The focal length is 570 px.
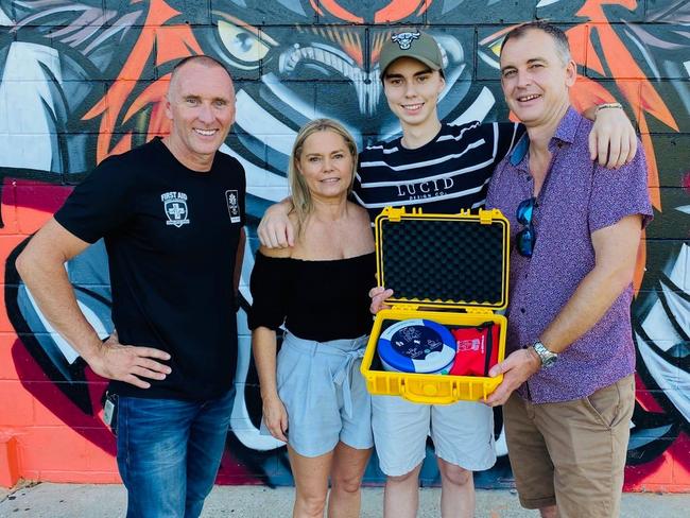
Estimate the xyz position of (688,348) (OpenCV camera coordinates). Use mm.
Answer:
(1843, 482, 3035)

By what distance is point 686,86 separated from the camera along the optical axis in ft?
9.41

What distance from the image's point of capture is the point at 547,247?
1.92 m

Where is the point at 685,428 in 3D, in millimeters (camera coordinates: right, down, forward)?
(1858, 925, 3088)

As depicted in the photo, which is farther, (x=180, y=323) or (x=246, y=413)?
(x=246, y=413)

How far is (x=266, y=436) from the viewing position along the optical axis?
326 centimetres

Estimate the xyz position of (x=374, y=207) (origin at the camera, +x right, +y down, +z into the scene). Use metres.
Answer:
(0.12, -0.20, 2.25)

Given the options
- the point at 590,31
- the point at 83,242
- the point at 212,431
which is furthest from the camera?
the point at 590,31

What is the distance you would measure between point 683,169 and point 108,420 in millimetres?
2968

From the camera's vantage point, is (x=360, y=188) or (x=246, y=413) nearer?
(x=360, y=188)

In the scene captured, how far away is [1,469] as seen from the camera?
10.6ft

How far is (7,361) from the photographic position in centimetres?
324

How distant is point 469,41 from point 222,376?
2062 millimetres

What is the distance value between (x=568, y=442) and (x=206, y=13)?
2629 millimetres

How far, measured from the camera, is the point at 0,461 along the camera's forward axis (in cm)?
324

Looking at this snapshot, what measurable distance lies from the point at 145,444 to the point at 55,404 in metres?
1.62

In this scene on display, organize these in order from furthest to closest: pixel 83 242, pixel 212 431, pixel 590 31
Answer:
pixel 590 31
pixel 212 431
pixel 83 242

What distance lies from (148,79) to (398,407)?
214cm

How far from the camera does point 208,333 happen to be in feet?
6.82

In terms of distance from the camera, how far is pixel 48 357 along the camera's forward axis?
3.24 m

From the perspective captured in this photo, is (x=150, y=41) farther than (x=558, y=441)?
Yes

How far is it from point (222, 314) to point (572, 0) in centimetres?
233

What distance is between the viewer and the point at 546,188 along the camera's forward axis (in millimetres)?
1938
